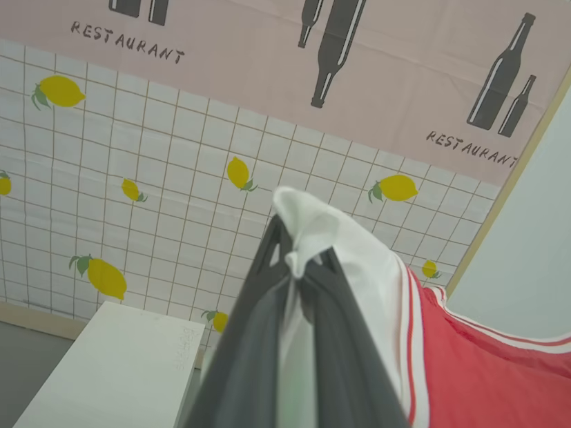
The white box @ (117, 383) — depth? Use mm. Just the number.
574
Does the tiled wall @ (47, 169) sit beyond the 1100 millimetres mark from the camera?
No.
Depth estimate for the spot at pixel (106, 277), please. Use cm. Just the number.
68.6
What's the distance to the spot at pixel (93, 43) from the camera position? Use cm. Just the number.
49.4
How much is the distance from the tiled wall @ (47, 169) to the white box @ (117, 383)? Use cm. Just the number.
39.2
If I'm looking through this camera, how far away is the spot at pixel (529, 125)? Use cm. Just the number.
56.4
